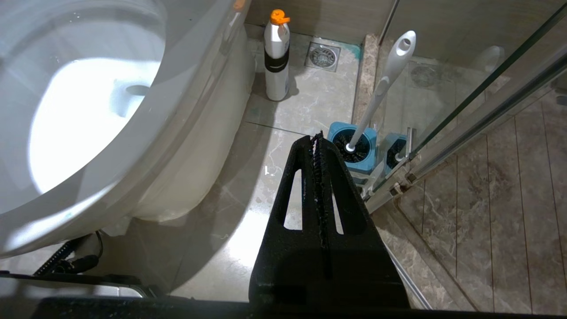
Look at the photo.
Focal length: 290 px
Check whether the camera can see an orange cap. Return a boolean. true
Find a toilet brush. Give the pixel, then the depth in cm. <383, 86>, 41.1 cm
